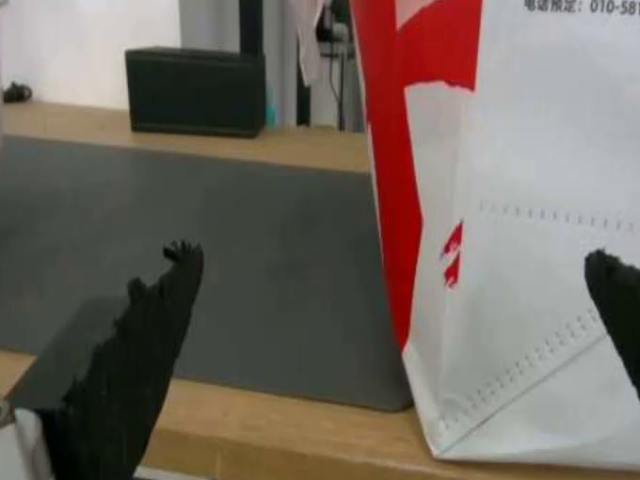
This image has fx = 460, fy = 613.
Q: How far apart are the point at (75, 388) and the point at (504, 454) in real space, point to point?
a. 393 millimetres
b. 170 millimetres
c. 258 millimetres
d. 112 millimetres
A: b. 170 millimetres
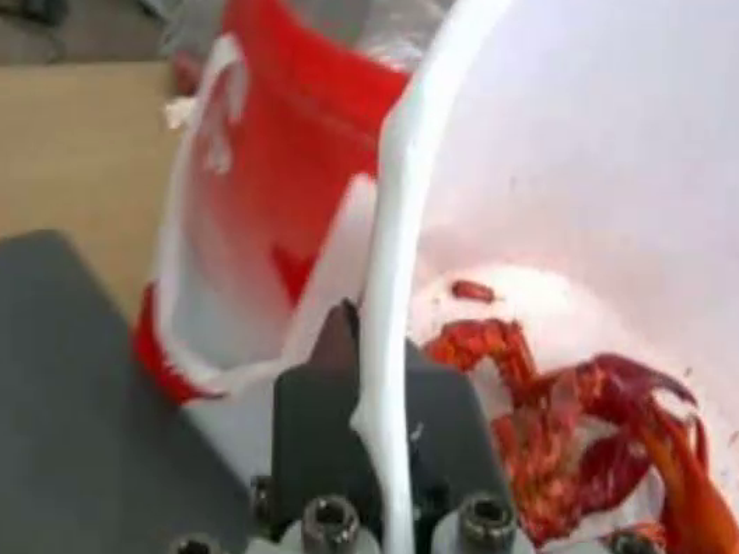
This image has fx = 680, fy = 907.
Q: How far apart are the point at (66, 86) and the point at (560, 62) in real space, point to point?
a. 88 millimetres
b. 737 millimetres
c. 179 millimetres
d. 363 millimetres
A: b. 737 millimetres
